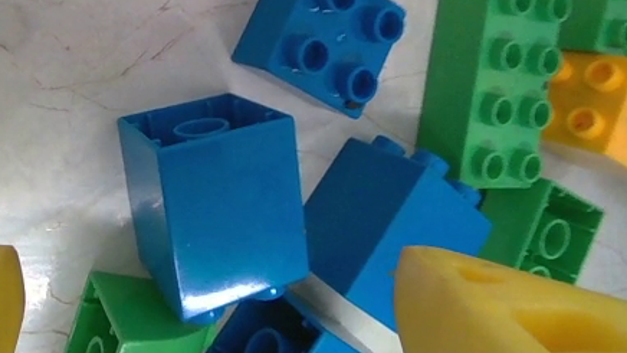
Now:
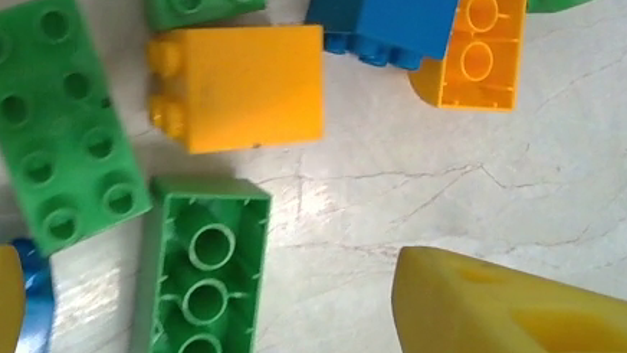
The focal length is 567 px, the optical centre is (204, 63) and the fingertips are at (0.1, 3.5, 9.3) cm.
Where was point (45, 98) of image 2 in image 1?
[527, 59]
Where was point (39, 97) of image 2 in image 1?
[525, 56]
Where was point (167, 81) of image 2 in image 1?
[602, 92]
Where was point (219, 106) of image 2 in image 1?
out of view
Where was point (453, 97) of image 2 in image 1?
out of view
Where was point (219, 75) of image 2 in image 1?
out of view
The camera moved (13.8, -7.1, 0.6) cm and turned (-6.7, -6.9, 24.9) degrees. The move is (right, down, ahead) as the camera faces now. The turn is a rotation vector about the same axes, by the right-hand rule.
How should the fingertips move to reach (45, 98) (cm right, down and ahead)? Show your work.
In image 1: (527, 59)
Lens distortion: small
Corrected for the turn = (527, 59) rotated by (6.7, 6.9, -24.9) degrees = (580, -175)
Shift in x = 580 - 45 = 535 px
Pixels from centre = 580 - 204 = 376 px
Depth = (focal length × move right - pixels from centre × move ahead) / shift = (567 × 13.8 - 376 × 0.6) / 535 = (7824.6 - 225.6) / 535 = 7599 / 535 = 14.2 cm
Right of the camera = (x - centre x) × depth / focal length = (45 - 204) × 14.2 / 567 = -4.0 cm
Down from the camera = (y - centre y) × depth / focal length = (98 - 63) × 14.2 / 567 = 0.9 cm
Offset = (right, down, depth) - fingertips = (-4.0, 0.9, 14.2) - (0.1, 3.5, 9.3) = (-4.1, -2.6, 4.9) cm
Between the fingers? no
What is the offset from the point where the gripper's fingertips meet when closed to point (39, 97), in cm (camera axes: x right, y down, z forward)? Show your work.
In image 1: (525, 56)
Lens distortion: small
Corrected for the turn = (525, 56) rotated by (6.7, 6.9, -24.9) degrees = (577, -177)
Shift in x = 577 - 39 = 538 px
Pixels from centre = 577 - 204 = 373 px
Depth = (focal length × move right - pixels from centre × move ahead) / shift = (567 × 13.8 - 373 × 0.6) / 538 = (7824.6 - 223.8) / 538 = 7600.8 / 538 = 14.1 cm
Right of the camera = (x - centre x) × depth / focal length = (39 - 204) × 14.1 / 567 = -4.1 cm
Down from the camera = (y - centre y) × depth / focal length = (97 - 63) × 14.1 / 567 = 0.8 cm
Offset = (right, down, depth) - fingertips = (-4.1, 0.8, 14.1) - (0.1, 3.5, 9.3) = (-4.2, -2.7, 4.8) cm
Between the fingers? no
